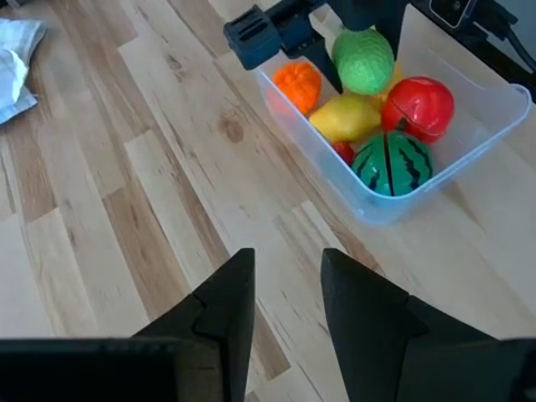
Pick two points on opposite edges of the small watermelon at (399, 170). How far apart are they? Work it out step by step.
True size ≈ 5.1 cm
Edge pixels: (374, 137), (414, 190)
Apparent size = sqrt((414 - 374)^2 + (190 - 137)^2) = 66 px
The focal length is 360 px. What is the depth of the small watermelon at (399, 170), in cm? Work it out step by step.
Distance from the camera = focal length * true size / apparent size = 360 * 5.1 / 66 = 27.8 cm
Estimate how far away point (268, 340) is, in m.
0.29
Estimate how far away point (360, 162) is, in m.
0.29
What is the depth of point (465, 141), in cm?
32.7
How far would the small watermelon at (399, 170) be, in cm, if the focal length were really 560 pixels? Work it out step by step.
Distance from the camera = focal length * true size / apparent size = 560 * 5.1 / 66 = 43.3 cm
